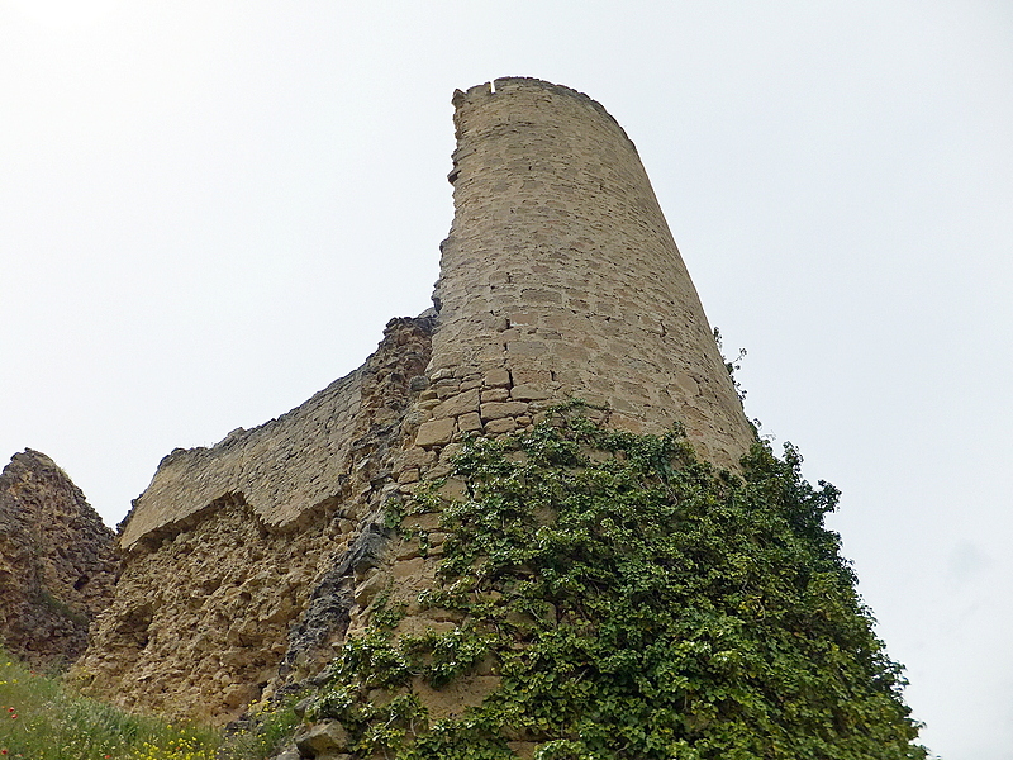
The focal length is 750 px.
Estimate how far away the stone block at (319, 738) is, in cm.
308.4
